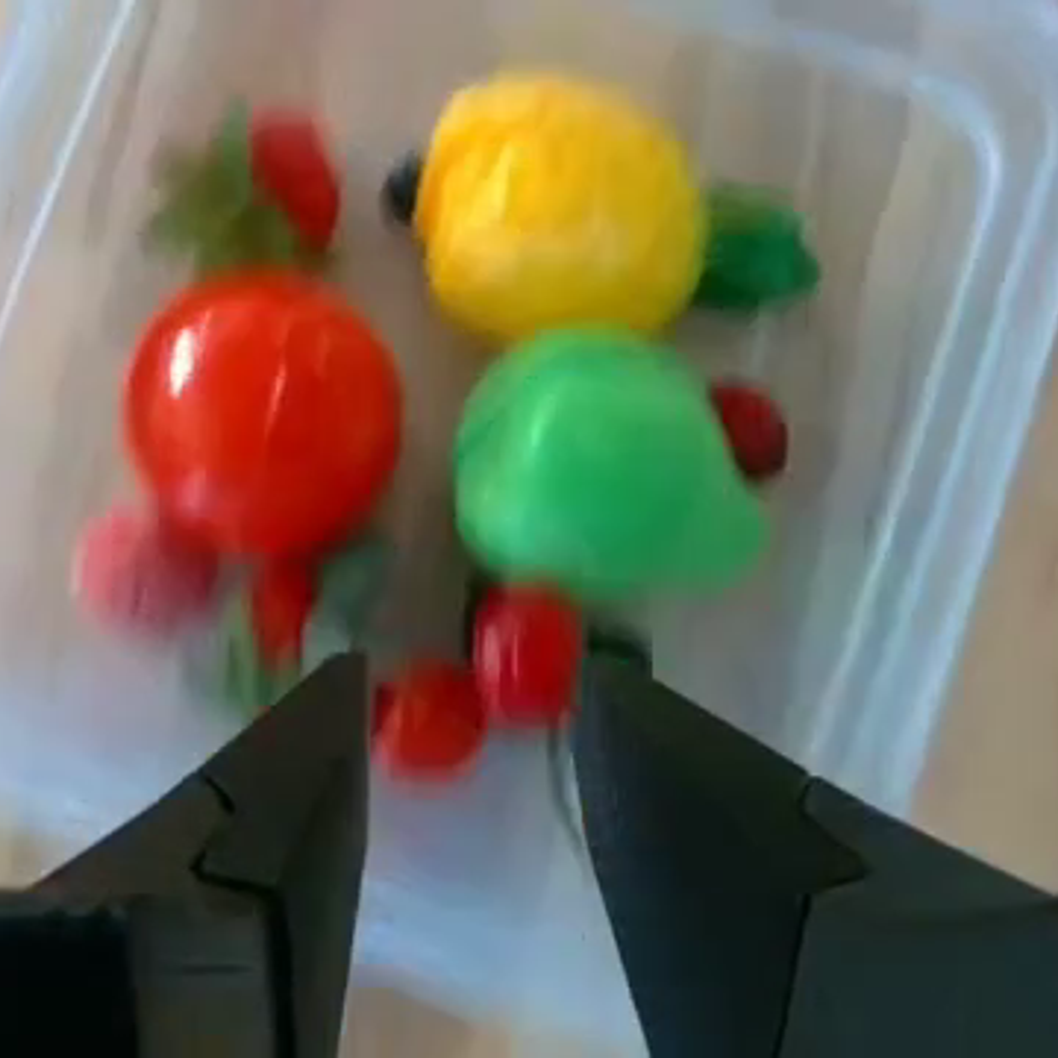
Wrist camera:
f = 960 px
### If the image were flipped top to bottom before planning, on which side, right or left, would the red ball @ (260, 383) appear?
left

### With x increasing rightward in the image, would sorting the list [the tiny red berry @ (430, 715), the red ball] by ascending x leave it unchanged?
no

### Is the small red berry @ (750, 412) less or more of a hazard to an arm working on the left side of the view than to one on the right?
less

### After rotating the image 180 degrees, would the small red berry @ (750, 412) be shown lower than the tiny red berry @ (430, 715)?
yes

